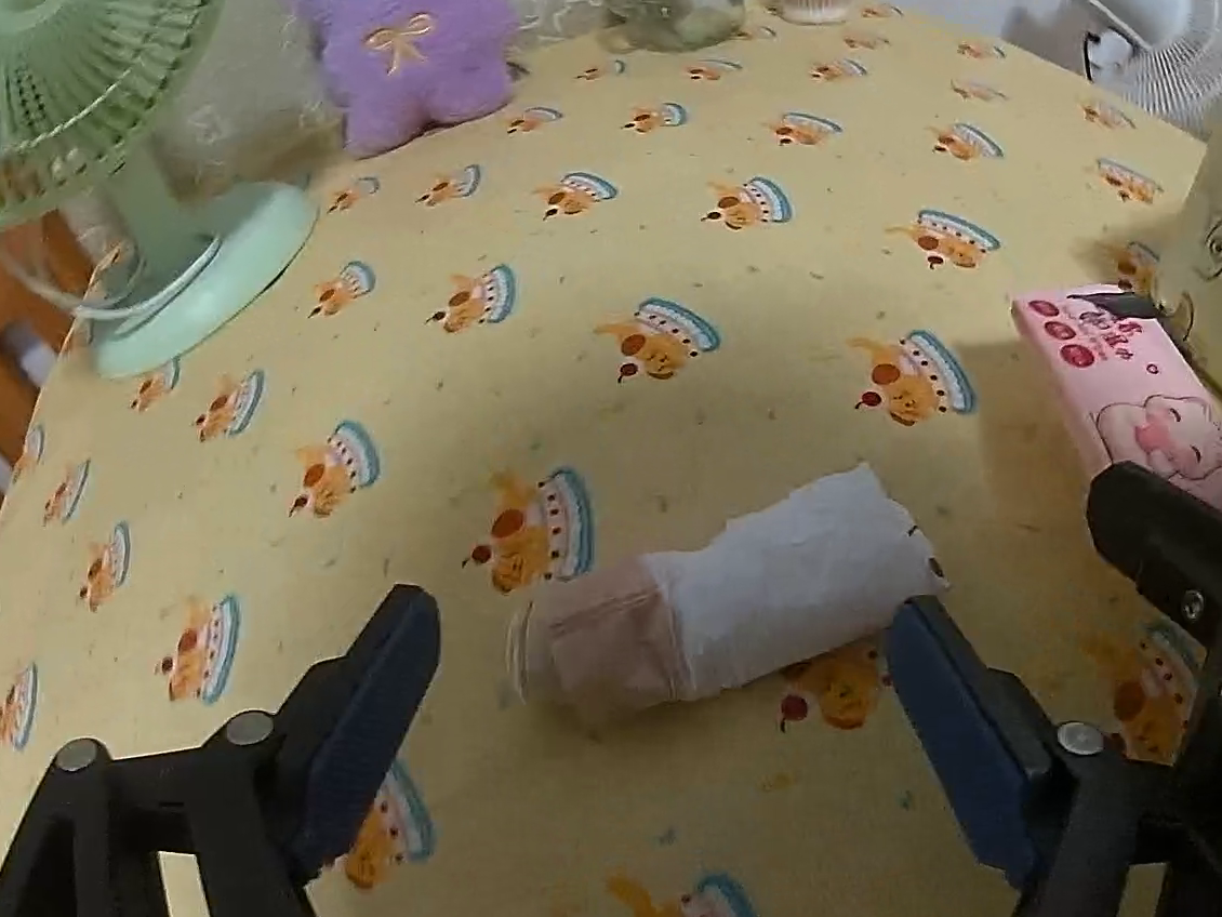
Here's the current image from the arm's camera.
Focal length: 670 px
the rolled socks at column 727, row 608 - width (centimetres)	3
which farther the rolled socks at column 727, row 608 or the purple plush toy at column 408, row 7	purple plush toy
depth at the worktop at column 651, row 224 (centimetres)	26
